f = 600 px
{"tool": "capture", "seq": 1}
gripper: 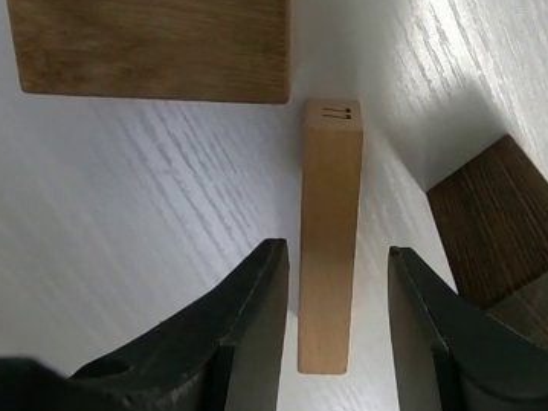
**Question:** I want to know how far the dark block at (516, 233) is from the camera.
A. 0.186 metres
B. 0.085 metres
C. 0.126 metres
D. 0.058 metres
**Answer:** C

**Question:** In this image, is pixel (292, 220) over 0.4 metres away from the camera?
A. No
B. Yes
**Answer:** A

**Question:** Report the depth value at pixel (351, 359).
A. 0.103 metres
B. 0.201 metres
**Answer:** B

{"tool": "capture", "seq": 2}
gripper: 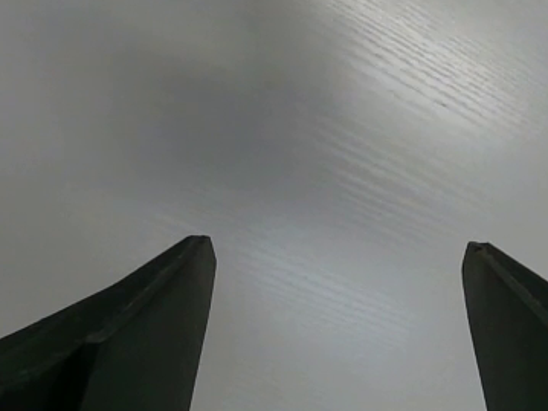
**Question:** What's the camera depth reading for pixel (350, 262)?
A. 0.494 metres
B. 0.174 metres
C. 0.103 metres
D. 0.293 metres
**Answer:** D

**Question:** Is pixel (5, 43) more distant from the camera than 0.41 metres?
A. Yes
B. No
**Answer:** B

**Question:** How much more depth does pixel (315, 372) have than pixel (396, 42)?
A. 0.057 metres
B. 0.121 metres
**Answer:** A

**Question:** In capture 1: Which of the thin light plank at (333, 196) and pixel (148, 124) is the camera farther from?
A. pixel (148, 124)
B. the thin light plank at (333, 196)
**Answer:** A

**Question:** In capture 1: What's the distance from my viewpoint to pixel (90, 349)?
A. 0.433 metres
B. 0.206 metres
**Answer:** B

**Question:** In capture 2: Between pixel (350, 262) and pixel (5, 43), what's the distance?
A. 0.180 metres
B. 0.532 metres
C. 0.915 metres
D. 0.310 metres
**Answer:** A

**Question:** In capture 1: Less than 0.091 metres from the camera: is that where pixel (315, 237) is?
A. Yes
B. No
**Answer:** B

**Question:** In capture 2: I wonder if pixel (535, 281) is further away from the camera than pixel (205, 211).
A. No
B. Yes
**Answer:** A

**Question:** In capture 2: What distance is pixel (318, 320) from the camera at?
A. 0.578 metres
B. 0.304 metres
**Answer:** B

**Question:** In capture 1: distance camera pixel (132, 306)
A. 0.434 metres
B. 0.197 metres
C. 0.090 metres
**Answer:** B

